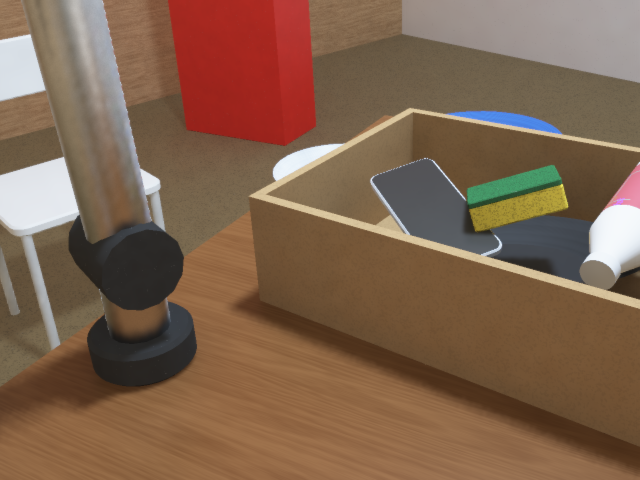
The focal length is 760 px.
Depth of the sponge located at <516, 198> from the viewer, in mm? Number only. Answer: 705
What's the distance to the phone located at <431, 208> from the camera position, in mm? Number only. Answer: 753
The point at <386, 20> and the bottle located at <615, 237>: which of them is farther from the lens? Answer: point at <386, 20>
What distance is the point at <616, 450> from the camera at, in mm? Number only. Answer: 580
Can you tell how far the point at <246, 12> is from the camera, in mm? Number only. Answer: 3454
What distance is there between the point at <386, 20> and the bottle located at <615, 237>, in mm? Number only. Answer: 5028
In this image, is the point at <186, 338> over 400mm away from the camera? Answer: yep
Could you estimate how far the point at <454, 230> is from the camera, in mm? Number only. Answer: 729
